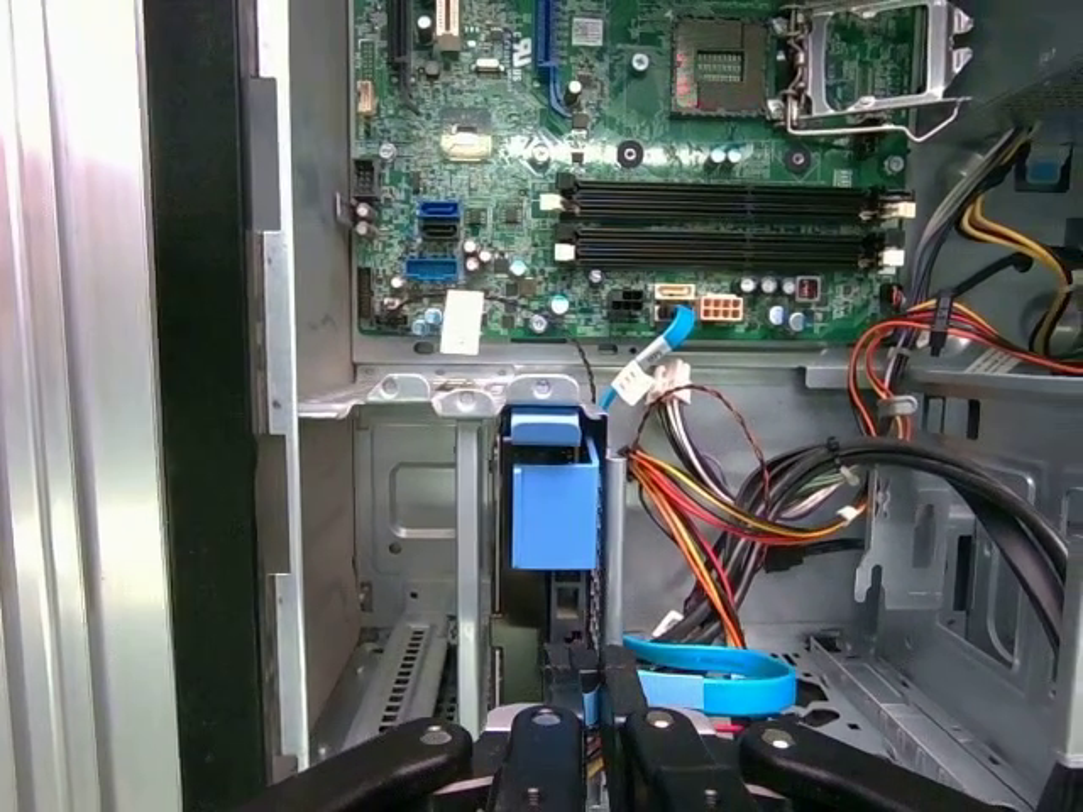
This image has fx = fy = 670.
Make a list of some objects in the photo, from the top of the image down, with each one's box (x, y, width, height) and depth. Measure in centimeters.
- green motherboard: [352, 0, 569, 343]; 28.9 cm
- metal CPU socket bracket: [772, 0, 201, 142]; 28.1 cm
- metal computer case: [249, 0, 834, 807]; 28.6 cm
- blue plastic latch: [1025, 144, 48, 44]; 30.4 cm
- black RAM slot: [557, 173, 320, 50]; 28.4 cm
- black RAM slot: [572, 228, 308, 44]; 28.6 cm
- blue plastic latch: [509, 408, 73, 40]; 15.5 cm
- blue plastic latch: [511, 438, 90, 132]; 16.2 cm
- black cable bundle: [662, 438, 406, 210]; 21.1 cm
- blue plastic latch: [624, 636, 173, 81]; 15.9 cm

